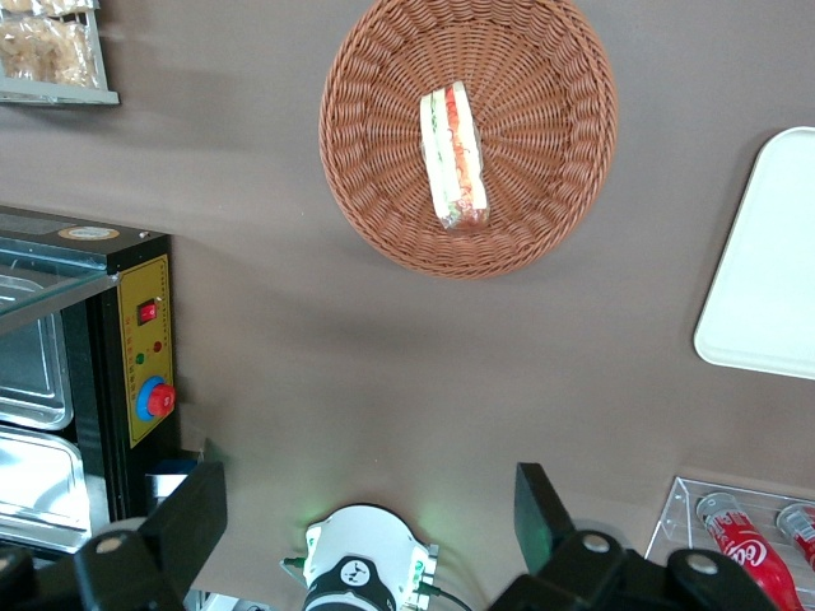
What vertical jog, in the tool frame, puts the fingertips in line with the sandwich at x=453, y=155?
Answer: Move 0.145 meters up.
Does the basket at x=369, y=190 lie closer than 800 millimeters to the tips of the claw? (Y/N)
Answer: Y
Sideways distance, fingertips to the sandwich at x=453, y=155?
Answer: 0.053 meters to the right, approximately.
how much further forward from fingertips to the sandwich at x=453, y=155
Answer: Roughly 0.315 meters.
